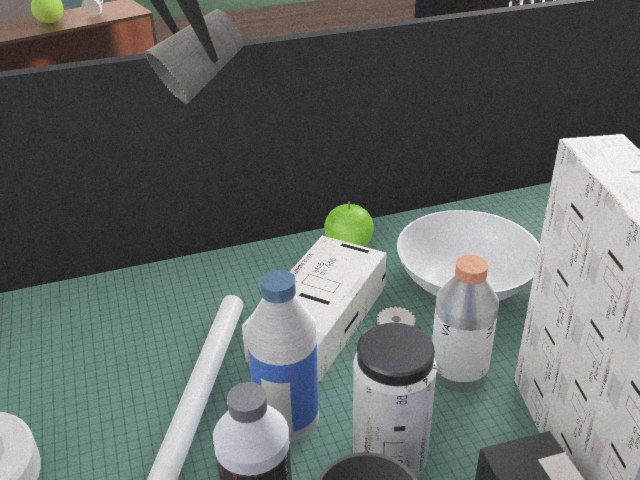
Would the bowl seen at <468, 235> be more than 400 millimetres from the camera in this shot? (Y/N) Y
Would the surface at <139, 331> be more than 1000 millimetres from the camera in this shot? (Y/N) N
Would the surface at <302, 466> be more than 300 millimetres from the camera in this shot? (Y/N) Y
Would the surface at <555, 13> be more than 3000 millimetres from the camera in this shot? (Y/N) N
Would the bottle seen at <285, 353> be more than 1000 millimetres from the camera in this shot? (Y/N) N
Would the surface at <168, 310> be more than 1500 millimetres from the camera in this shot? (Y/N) N
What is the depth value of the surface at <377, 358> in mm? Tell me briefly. Maybe 567 millimetres.
